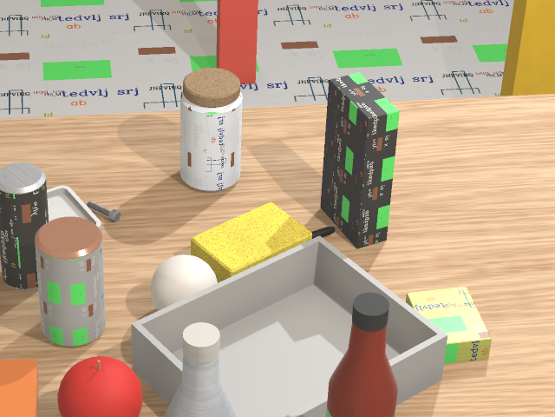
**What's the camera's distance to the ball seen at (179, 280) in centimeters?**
approximately 154cm

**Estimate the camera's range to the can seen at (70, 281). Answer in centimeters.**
approximately 149cm

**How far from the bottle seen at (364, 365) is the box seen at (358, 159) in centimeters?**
approximately 40cm

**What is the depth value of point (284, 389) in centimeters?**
approximately 150cm

